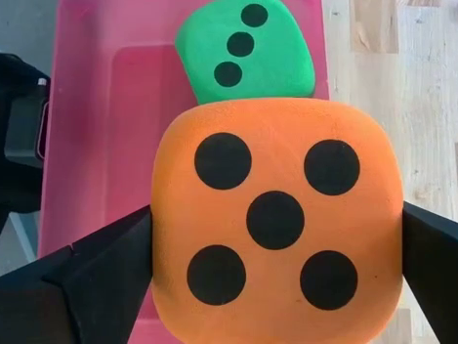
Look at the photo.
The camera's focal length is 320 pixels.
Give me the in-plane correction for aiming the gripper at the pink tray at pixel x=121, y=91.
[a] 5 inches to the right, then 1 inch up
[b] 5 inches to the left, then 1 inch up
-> b
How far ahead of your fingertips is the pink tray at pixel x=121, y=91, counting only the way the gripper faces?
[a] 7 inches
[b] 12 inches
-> a
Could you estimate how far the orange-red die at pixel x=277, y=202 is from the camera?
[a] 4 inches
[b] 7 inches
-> a
